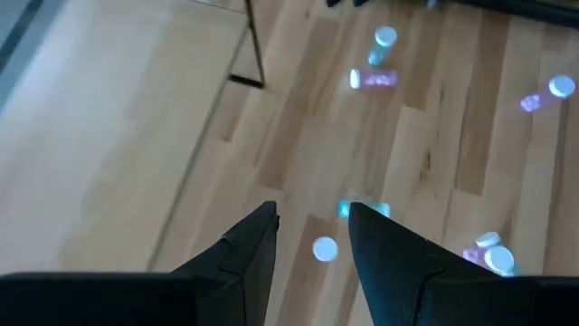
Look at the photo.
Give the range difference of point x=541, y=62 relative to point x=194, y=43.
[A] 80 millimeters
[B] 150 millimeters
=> B
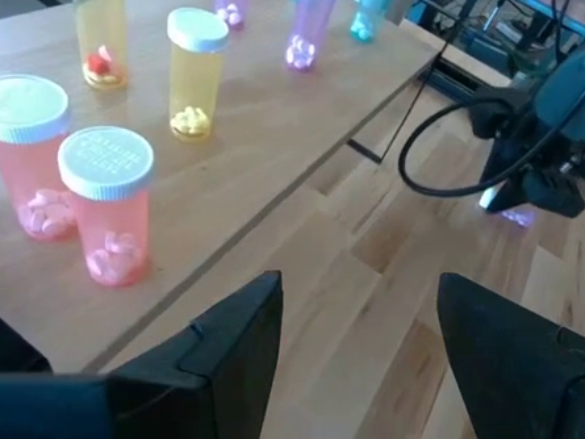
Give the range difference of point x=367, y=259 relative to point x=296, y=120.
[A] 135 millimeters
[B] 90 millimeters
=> A
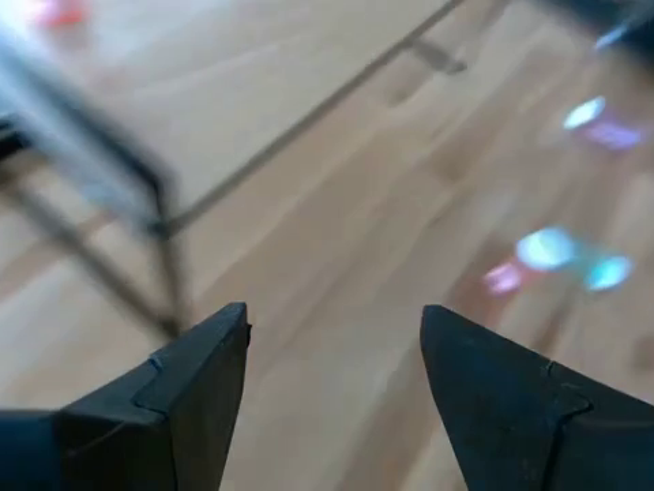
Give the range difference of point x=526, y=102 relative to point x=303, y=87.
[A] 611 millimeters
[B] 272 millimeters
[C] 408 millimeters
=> B
